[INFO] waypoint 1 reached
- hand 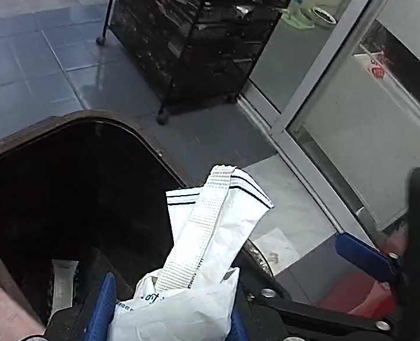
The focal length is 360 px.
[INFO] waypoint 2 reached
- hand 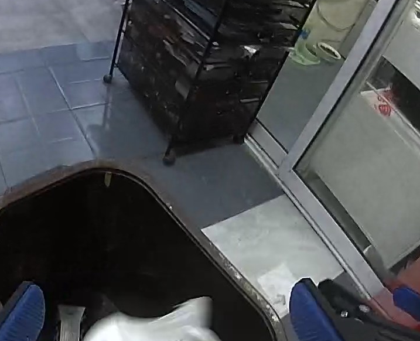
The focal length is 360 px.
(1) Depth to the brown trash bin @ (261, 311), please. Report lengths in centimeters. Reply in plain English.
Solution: I'd estimate 32.3 cm.
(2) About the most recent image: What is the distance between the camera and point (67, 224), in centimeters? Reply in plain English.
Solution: About 40.1 cm from the camera.
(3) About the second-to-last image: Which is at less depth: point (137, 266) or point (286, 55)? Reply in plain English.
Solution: Point (137, 266) is closer.
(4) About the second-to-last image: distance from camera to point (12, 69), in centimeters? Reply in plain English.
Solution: 108.1 cm or so.
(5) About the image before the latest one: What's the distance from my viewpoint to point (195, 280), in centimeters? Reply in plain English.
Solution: Its depth is about 10.9 cm.
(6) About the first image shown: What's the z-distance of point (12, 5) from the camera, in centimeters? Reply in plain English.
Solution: Its depth is about 150.5 cm.
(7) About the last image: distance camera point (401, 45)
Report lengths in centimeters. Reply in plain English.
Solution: Its depth is about 87.1 cm.
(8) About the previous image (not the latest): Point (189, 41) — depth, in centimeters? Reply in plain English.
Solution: It's 94.9 cm away.
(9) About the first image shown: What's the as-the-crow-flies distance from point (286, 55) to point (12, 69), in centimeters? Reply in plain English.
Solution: Approximately 119.5 cm.
